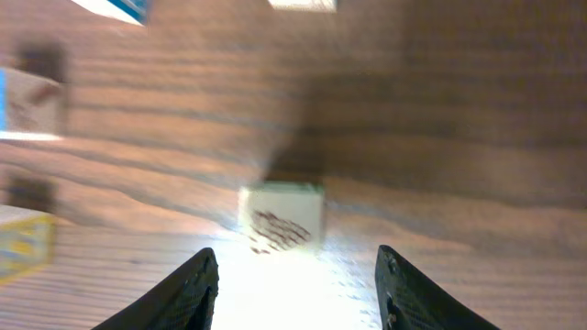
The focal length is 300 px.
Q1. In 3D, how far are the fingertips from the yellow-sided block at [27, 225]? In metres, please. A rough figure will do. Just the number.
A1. 0.14

